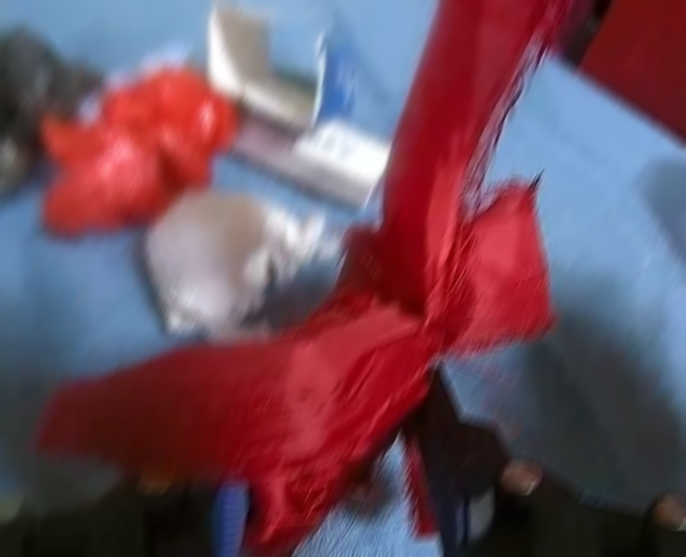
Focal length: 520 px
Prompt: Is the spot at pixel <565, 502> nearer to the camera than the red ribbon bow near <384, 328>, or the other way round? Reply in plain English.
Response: The spot at pixel <565, 502>, by the look of it.

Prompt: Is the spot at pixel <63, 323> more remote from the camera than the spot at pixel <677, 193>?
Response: No.

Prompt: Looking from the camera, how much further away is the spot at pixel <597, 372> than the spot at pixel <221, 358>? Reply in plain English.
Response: Around 13.4 centimeters, I think.

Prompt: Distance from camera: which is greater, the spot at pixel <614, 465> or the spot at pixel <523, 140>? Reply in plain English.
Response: Probably the spot at pixel <523, 140>.

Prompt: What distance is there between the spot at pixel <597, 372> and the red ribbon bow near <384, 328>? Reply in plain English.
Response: Somewhere around 16.2 centimeters.

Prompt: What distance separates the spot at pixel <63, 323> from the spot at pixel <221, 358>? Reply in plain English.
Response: The distance is about 13.6 centimeters.

